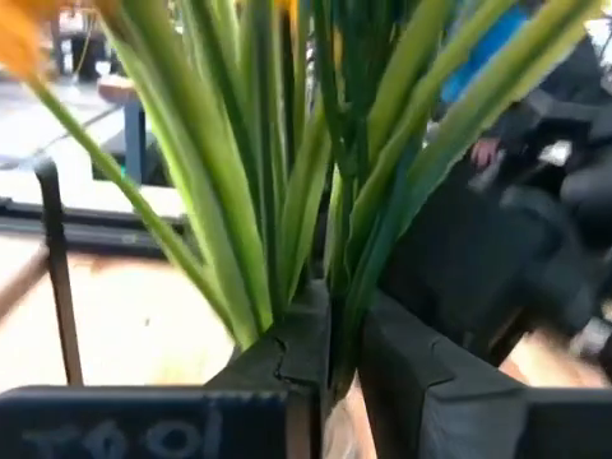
Q1. Length of the straight line joining the spot at pixel (77, 278) and the spot at pixel (436, 376) in centimetres?
A1. ~36.9 cm

Q2. Length of the straight line joining the spot at pixel (277, 342) and the spot at pixel (166, 376) in centimetres?
A2. ~24.0 cm

Q3. Length of the straight line joining the spot at pixel (386, 166) and the spot at pixel (386, 188) in centimetres?
A3. ~0.5 cm

Q4. how far away is the spot at pixel (386, 166) from the camera in this shot
Answer in centimetres.
A4. The depth is 9.2 cm.

Q5. I'd like the distance from the camera to the spot at pixel (77, 278). Answer in centimetres.
A5. 35.8 cm from the camera.

